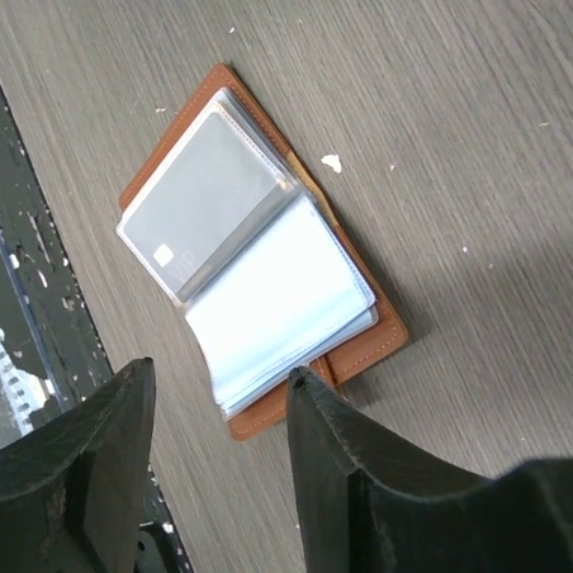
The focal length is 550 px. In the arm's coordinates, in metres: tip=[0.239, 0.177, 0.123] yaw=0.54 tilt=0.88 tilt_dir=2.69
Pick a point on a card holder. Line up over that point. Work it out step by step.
Card holder: pixel (379, 341)
Going straight down, the gripper lands at: (346, 323)
Error right in the picture: about 0.012 m
Error up in the picture: about -0.007 m
Picture right, in the arm's axes = (cos(yaw), sin(yaw)) = (cos(0.54), sin(0.54)) = (0.858, 0.514)
Picture up, in the arm's axes = (-sin(yaw), cos(yaw)) = (-0.514, 0.858)
Move = error right * picture right + error up * picture up = 0.012 * (0.858, 0.514) + (-0.007) * (-0.514, 0.858) = (0.014, 0.000) m
Target = tip + move = (0.239, 0.177) + (0.014, 0.000) = (0.253, 0.177) m
Distance to move = sqrt(0.014^2 + 0.000^2) = 0.014 m
Already lined up (within 0.02 m)? 0.014 < 0.02, so yes
